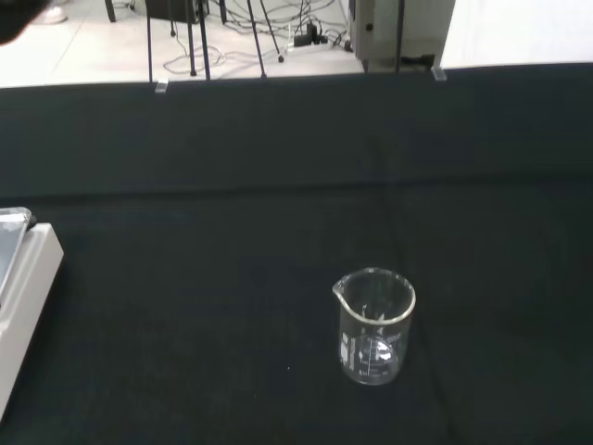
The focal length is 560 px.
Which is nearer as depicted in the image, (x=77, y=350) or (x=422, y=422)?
(x=422, y=422)

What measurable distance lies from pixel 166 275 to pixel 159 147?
10.72 inches

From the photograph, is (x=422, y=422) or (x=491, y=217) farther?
(x=491, y=217)

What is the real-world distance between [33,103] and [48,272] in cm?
44.2

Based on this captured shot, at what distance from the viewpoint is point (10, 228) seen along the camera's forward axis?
0.61m

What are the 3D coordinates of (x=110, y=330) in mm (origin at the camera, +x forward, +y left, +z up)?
(597, 197, -112)

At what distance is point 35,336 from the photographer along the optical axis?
1.948 ft

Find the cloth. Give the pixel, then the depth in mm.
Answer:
(233, 233), 711 mm

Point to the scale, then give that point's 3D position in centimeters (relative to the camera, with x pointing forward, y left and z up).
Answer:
(20, 307), at (57.0, 27.8, -8.4)

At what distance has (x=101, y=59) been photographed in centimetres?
276.2

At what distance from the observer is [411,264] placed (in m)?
0.67

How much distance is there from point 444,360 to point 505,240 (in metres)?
0.21

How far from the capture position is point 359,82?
1012 mm

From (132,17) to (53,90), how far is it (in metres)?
2.41

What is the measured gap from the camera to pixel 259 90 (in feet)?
3.25

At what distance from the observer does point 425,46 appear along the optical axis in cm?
237.6

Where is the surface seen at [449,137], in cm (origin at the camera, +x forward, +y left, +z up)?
(87.6, -23.2, 13.2)

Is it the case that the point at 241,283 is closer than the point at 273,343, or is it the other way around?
the point at 273,343

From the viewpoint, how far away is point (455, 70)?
104.4 centimetres
